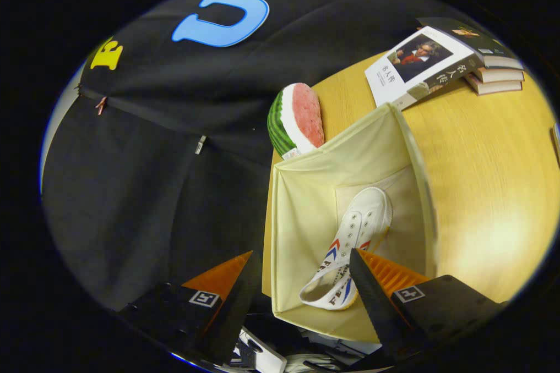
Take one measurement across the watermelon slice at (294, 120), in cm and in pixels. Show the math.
Actual span ~ 14.1 cm
Edges: (267, 124), (321, 117)
Apparent span = sqrt((321 - 267)**2 + (124 - 117)**2) = 54 px
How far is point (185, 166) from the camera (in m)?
0.799
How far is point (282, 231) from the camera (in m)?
0.255
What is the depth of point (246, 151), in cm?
104.1
